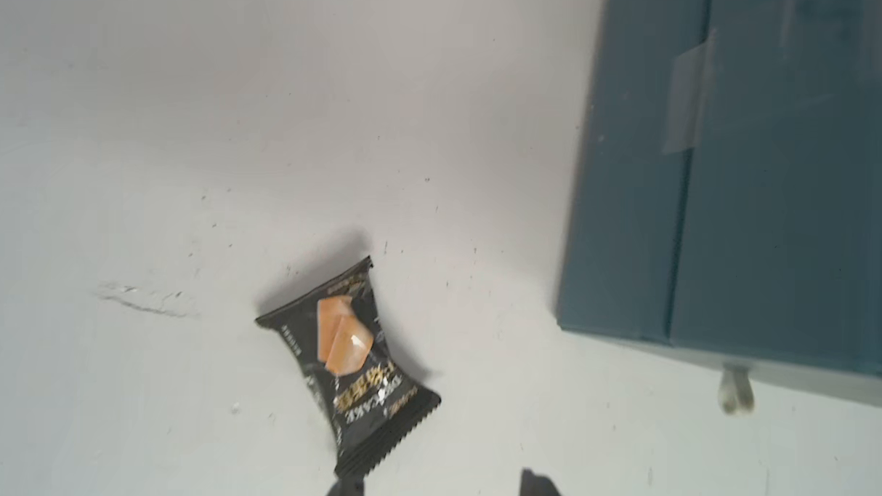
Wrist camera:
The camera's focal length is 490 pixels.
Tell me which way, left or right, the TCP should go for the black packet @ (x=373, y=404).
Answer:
To center on the black packet @ (x=373, y=404), the arm must translate left.
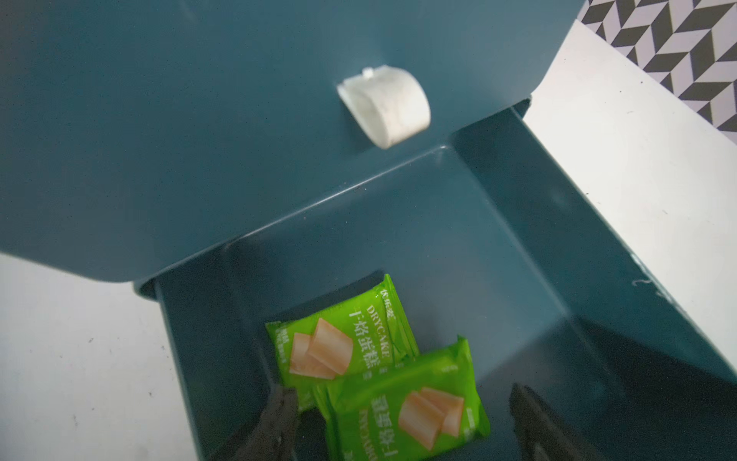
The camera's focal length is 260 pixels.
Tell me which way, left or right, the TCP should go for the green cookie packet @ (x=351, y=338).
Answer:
To center on the green cookie packet @ (x=351, y=338), the arm must translate left.
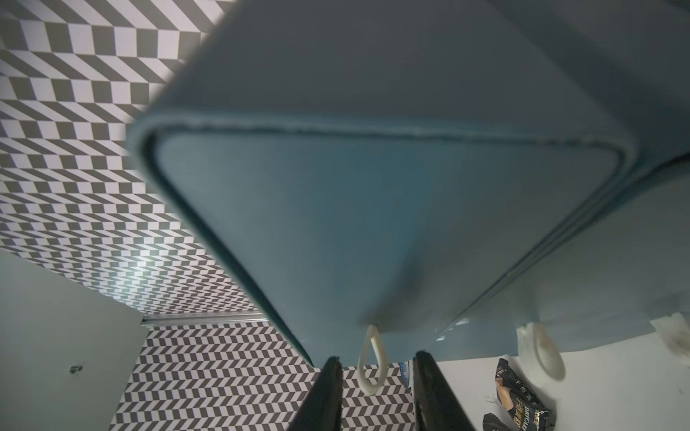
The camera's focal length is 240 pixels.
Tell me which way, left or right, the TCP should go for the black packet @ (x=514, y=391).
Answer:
To center on the black packet @ (x=514, y=391), the arm must translate right.
